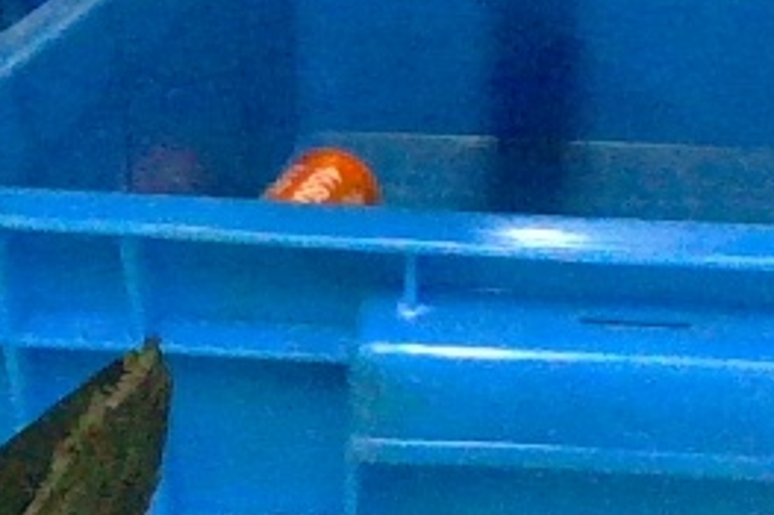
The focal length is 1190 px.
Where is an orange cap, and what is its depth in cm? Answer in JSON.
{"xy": [325, 178], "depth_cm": 49.6}
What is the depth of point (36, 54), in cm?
30.4
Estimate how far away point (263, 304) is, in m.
0.219
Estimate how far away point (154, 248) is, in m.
0.216
